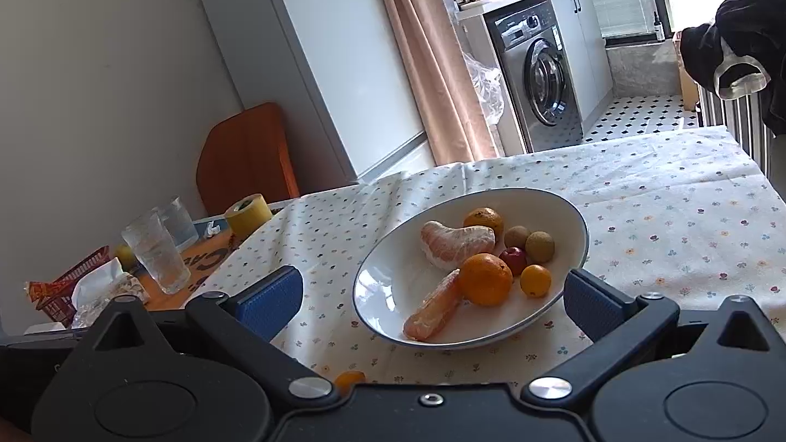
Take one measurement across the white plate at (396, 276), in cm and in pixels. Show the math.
Actual size ≈ 19.7 cm
Edges: (356, 310), (587, 231)
Apparent size = sqrt((587 - 356)^2 + (310 - 231)^2) = 244 px
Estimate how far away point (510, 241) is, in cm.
35.8
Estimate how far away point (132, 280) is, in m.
0.531
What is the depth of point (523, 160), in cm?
55.4
